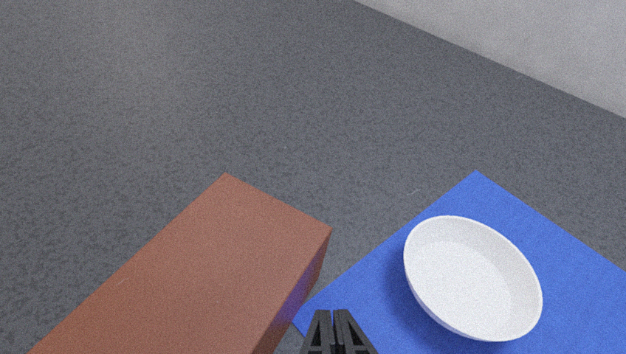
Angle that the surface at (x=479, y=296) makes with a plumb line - 90 degrees
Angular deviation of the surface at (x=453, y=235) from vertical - 30 degrees
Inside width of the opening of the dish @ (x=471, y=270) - 10 centimeters
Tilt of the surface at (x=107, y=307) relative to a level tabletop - 0 degrees
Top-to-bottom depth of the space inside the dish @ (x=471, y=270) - 2 centimeters
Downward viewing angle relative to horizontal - 45 degrees
